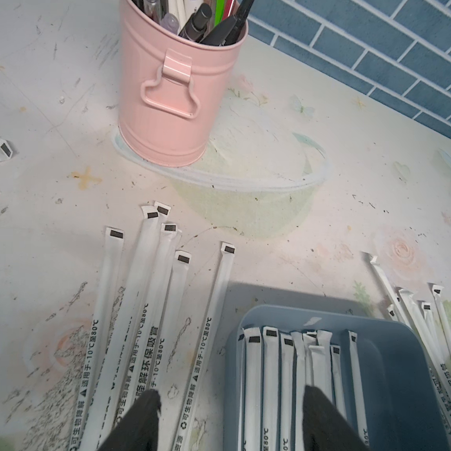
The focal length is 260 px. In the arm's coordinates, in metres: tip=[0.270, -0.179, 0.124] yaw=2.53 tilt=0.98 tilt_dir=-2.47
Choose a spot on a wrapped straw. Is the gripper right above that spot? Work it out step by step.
Wrapped straw: at (147, 316)
Going straight down, the gripper lands at: (167, 386)
Error right in the picture: about -0.021 m
Error up in the picture: about 0.045 m
Picture right, in the arm's axes = (cos(yaw), sin(yaw)) = (cos(2.53), sin(2.53)) = (-0.819, 0.574)
Picture up, in the arm's axes = (-sin(yaw), cos(yaw)) = (-0.574, -0.819)
Move = error right * picture right + error up * picture up = -0.021 * (-0.819, 0.574) + 0.045 * (-0.574, -0.819) = (-0.009, -0.049) m
Goal = tip + move = (0.270, -0.179) + (-0.009, -0.049) = (0.261, -0.228) m
Length of the move = sqrt((-0.009)^2 + (-0.049)^2) = 0.050 m
Lined up (within 0.02 m)? 0.050 >= 0.02, so no
